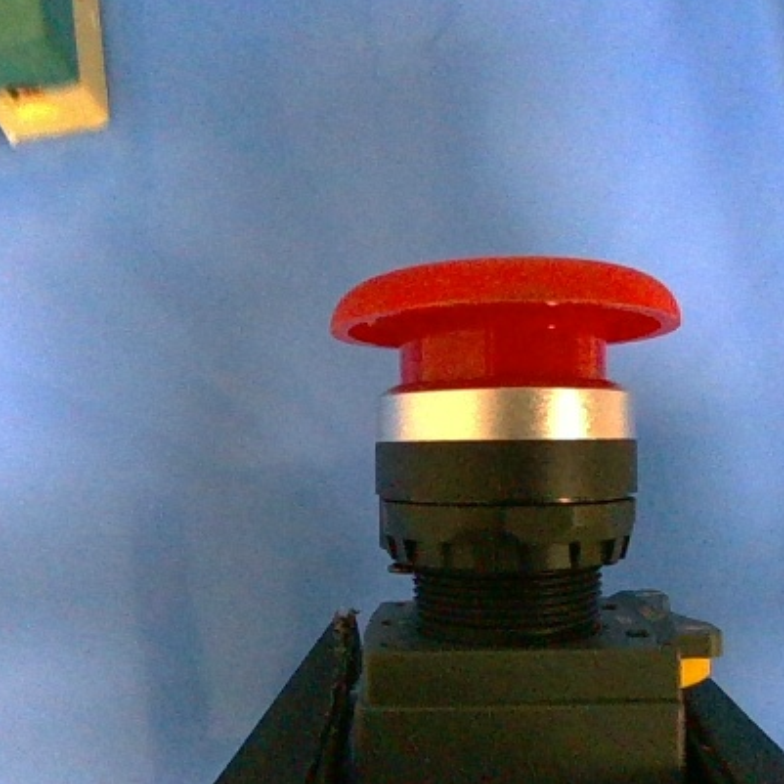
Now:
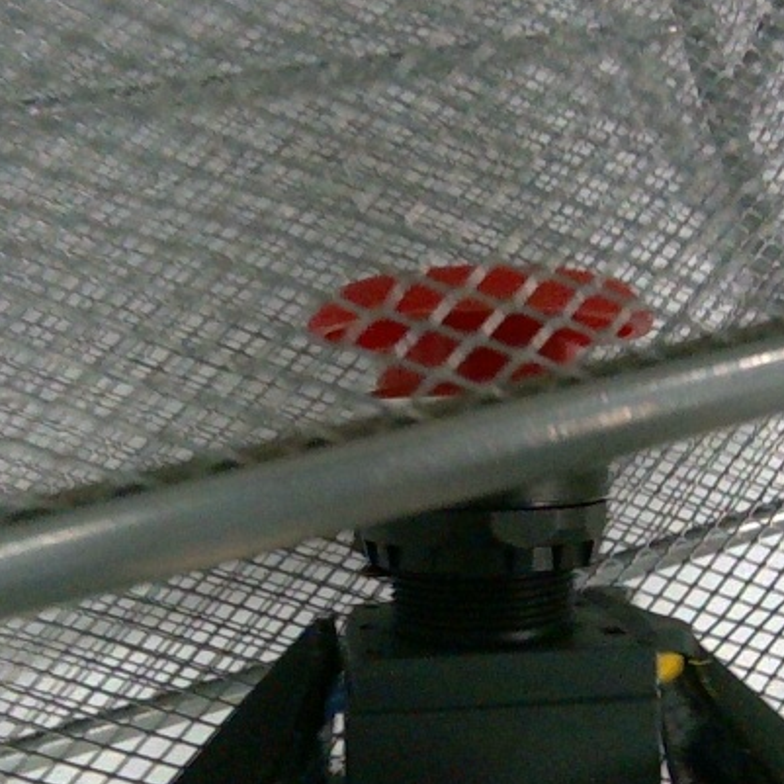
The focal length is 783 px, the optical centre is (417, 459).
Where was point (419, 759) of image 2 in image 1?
moved
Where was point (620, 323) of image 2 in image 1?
moved
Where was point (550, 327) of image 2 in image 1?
moved
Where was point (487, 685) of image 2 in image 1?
moved
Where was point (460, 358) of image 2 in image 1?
moved
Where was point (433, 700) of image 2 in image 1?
moved
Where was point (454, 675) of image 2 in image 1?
moved
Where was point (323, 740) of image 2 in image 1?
on the gripper
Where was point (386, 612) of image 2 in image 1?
on the gripper
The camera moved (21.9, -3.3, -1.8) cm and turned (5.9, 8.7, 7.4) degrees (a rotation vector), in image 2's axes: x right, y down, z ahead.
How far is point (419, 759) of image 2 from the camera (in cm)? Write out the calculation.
Same point in image 1: it moved, so can't triangulate
Depth by eye ≈ 7.5 cm
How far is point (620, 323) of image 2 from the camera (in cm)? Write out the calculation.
Same point in image 1: it moved, so can't triangulate
Depth by eye ≈ 7.8 cm
